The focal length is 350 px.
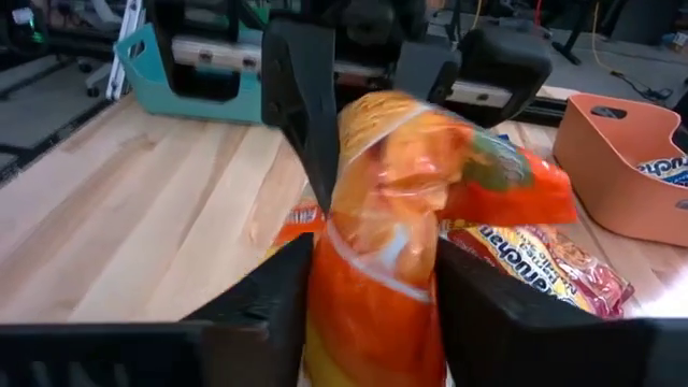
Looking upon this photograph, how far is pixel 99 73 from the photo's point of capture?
7.909 feet

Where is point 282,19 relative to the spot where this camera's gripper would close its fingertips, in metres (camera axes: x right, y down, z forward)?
(-0.034, -0.089, 0.034)

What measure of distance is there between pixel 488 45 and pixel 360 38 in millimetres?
60

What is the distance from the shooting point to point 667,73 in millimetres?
3711

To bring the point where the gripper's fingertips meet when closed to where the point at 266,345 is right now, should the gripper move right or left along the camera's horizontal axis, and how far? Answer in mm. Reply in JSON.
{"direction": "left", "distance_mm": 23}

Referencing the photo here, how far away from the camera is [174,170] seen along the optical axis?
370 millimetres

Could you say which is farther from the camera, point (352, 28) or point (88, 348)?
point (352, 28)

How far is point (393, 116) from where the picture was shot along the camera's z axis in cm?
9.1

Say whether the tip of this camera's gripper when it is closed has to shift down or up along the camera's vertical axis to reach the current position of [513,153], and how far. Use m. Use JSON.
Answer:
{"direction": "up", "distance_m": 0.028}

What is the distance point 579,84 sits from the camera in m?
3.21

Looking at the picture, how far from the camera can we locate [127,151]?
38.7cm

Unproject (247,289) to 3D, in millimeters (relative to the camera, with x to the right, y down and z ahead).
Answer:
(-18, 19, 70)

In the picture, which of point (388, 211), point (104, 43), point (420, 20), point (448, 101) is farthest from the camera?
point (104, 43)

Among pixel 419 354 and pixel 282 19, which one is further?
pixel 282 19

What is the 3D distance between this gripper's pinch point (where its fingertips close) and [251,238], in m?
0.22

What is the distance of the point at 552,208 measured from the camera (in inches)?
3.27

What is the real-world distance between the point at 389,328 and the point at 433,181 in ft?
0.11

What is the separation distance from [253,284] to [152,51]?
517 millimetres

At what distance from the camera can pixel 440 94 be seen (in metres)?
0.16

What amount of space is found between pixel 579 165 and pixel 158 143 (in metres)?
0.49

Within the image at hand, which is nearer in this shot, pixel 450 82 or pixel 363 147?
pixel 363 147

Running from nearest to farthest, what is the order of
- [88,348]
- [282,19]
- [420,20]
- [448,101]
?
[88,348]
[282,19]
[420,20]
[448,101]

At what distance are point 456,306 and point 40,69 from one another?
10.543ft

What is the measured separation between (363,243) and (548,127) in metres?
0.59

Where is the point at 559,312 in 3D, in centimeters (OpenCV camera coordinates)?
(3.8, 2.1, 6.1)

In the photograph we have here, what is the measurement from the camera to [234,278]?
27.7 centimetres

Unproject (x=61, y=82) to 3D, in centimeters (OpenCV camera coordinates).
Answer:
(-181.0, -72.4, 226.1)
